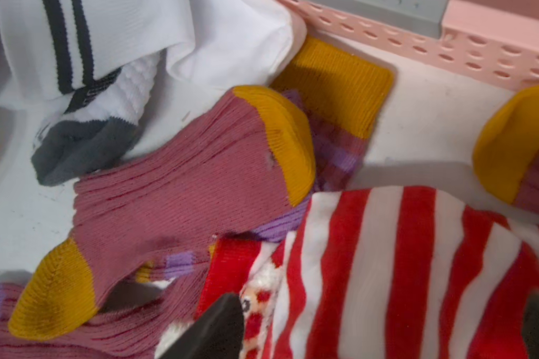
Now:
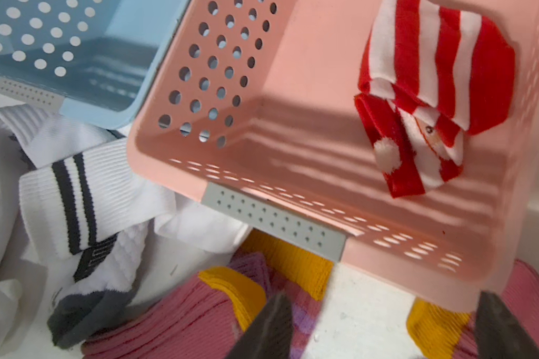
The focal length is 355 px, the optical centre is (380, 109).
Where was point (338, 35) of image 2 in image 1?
out of view
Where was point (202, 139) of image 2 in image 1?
out of view
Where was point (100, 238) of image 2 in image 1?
[98, 75]
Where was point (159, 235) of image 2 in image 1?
[170, 76]
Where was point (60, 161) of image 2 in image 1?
out of view
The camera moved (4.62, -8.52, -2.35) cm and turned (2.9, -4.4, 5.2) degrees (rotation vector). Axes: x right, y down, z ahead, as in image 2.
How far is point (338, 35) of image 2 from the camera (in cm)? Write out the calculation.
In image 1: out of view, so can't triangulate
Depth ≈ 28.0 cm
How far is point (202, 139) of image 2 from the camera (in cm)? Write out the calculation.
In image 1: out of view, so can't triangulate
Depth ≈ 24.4 cm
